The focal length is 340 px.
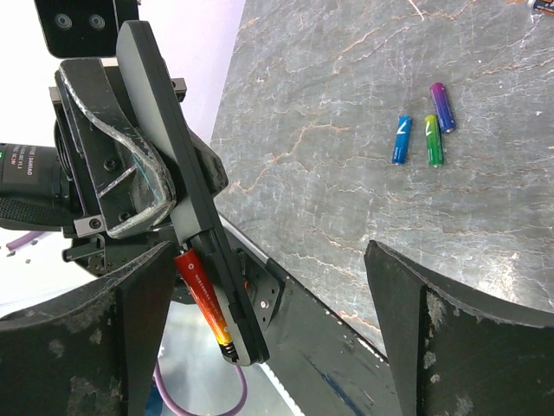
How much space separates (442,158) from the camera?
0.273 meters

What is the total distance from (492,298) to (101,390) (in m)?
0.102

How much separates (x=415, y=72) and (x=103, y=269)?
0.341m

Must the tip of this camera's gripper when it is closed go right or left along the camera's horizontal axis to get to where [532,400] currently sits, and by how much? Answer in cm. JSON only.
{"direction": "right", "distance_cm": 4.8}

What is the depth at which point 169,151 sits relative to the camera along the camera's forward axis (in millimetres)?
135

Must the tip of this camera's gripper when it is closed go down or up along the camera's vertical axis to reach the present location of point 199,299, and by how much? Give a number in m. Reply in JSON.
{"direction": "down", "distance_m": 0.020}

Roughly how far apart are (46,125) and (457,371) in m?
0.672

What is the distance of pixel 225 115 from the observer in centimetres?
61.3

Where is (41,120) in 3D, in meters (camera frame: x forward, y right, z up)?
(0.560, -0.390, 0.146)

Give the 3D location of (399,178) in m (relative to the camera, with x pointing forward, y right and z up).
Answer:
(0.305, 0.112, 0.027)

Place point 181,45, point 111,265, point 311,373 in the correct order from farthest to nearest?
point 181,45 → point 311,373 → point 111,265

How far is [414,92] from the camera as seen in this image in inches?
11.91

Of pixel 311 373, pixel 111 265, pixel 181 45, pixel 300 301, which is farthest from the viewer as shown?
pixel 181 45

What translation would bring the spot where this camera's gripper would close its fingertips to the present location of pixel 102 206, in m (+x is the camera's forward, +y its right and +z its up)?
(0.032, -0.091, 0.019)

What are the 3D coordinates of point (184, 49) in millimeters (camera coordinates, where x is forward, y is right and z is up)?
(635, -171, 299)

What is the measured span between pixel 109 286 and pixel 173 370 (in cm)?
66.5

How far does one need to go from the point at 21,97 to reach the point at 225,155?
33.6 centimetres

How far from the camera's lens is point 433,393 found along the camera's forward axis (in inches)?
3.51

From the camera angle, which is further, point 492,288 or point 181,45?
point 181,45

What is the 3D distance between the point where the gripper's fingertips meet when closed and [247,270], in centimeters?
33.2

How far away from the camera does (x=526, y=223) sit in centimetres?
22.2

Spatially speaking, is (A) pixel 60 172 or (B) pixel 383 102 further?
(B) pixel 383 102

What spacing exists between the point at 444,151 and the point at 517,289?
0.114m

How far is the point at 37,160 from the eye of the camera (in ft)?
0.794

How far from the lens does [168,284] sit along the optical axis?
0.138m

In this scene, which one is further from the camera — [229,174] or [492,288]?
[229,174]

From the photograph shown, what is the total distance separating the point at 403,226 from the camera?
29.5cm
